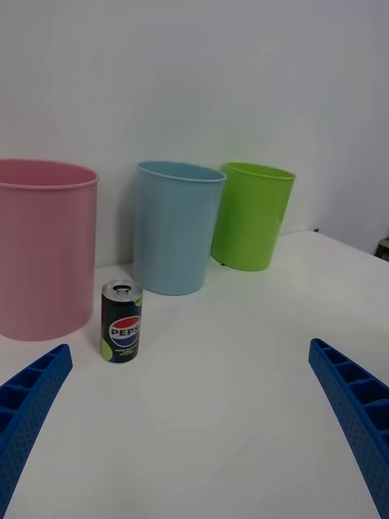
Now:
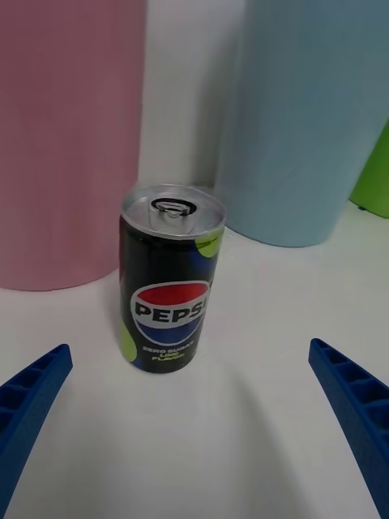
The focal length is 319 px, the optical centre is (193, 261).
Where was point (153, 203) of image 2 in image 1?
[113, 288]
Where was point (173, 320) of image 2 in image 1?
[128, 334]
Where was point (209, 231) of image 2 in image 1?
[137, 296]
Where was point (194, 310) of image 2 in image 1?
[135, 328]
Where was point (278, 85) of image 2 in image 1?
[158, 220]
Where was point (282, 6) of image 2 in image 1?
[154, 190]
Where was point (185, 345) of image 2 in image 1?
[133, 345]
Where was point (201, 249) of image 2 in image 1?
[135, 303]
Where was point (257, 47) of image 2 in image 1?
[146, 203]
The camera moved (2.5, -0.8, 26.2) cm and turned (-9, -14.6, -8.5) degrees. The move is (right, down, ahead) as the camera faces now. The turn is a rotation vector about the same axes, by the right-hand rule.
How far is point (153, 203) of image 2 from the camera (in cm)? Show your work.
Match in image 1: (113, 288)
Lens distortion: small
With the camera's turn undone = (113, 288) rotated by (9, 14.6, 8.5) degrees = (196, 232)
Disparity in x = 196 − 153 = 43 px
Pixels from centre = 196 − 193 = 3 px
Depth = (focal length × move right − pixels from centre × move ahead) / disparity = (319 × 2.5 − 3 × 26.2) / 43 = (797.5 − 78.6) / 43 = 718.9 / 43 = 16.7 cm
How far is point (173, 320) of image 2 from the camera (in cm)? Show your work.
Match in image 1: (128, 334)
Lens distortion: small
With the camera's turn undone = (128, 334) rotated by (9, 14.6, 8.5) degrees = (205, 278)
Disparity in y = 278 − 320 = -42 px
Pixels from centre = 278 − 261 = 17 px
Depth = (focal length × move down − pixels from centre × move ahead) / disparity = (319 × (-0.8) − 17 × 26.2) / (-42) = (-255.2 − 445.4) / (-42) = -700.6 / (-42) = 16.7 cm
